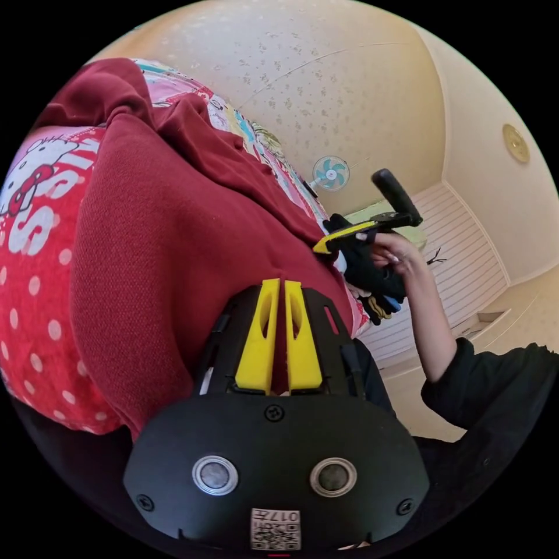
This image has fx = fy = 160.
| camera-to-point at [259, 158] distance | 0.53m |
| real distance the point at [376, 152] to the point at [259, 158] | 1.97m |
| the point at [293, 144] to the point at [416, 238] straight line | 2.10m |
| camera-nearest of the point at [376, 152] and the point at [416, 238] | the point at [376, 152] |
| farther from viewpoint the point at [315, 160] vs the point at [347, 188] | the point at [347, 188] |
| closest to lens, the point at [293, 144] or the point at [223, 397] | the point at [223, 397] |
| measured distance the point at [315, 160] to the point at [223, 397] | 2.12m |
